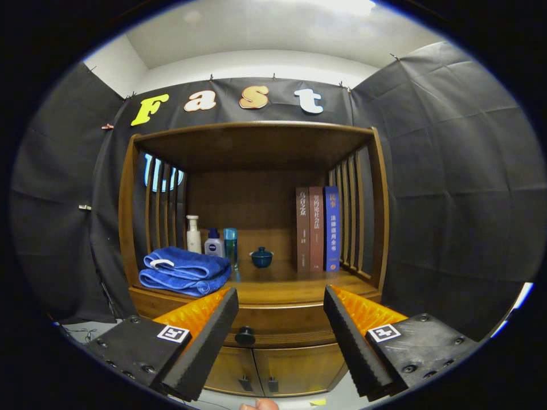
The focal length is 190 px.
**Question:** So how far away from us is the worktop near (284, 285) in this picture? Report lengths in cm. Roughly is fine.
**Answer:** The camera is 39 cm from the worktop near (284, 285).

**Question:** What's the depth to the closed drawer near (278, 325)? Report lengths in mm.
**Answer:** 280 mm from the camera.

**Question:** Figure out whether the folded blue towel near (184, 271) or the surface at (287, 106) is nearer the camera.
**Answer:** Pretty sure it's the folded blue towel near (184, 271).

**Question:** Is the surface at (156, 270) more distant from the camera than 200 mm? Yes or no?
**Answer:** yes

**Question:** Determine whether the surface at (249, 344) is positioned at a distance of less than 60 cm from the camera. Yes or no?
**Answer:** yes

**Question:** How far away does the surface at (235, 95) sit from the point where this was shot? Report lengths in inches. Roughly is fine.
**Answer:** Approximately 41 in.

